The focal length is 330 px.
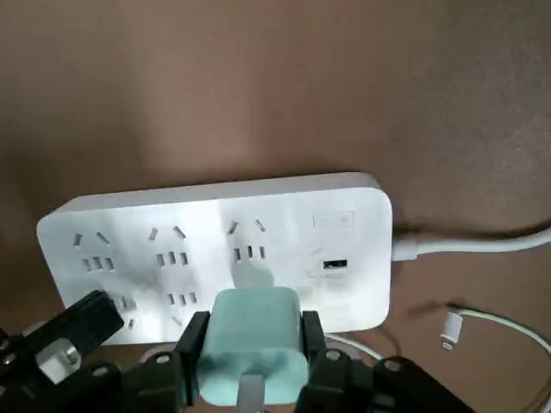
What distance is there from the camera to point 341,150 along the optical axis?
0.18 m

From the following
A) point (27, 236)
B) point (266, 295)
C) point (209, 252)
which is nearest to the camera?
point (266, 295)

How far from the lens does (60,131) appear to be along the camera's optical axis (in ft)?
0.58

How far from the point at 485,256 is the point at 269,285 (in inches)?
5.40

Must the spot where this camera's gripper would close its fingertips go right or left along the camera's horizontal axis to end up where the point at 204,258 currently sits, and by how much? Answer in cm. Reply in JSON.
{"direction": "left", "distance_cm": 2.9}

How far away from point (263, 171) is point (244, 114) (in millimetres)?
32

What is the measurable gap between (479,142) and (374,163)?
0.06m

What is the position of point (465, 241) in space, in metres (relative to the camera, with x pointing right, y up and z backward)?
(0.107, -0.019, -0.188)

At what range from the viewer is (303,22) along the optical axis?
159 mm

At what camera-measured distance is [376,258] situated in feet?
0.57

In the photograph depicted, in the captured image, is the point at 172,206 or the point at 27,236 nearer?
the point at 172,206

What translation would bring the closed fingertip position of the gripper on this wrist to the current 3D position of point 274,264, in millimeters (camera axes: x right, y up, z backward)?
(7, 25, -19)

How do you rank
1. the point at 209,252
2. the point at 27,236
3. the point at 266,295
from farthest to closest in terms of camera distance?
the point at 27,236, the point at 209,252, the point at 266,295

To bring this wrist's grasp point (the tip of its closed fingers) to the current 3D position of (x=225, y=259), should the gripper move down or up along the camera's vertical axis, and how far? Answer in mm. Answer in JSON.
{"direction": "up", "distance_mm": 28}

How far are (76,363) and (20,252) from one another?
9.0 cm

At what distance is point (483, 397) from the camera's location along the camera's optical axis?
24.9 cm

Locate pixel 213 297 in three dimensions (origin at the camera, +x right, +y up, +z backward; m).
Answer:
(-0.034, -0.049, -0.182)

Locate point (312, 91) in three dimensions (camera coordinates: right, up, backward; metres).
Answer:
(0.018, 0.059, -0.170)

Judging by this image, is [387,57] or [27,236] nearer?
[387,57]

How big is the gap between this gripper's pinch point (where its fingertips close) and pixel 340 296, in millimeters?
51

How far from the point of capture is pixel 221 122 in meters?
0.17

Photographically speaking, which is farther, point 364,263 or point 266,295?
point 364,263

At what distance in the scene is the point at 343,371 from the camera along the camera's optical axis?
99 mm

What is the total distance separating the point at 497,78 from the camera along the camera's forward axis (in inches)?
6.60

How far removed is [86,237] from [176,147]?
0.07m

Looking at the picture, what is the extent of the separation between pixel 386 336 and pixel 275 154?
0.15 metres

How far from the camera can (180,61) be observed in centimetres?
16.5
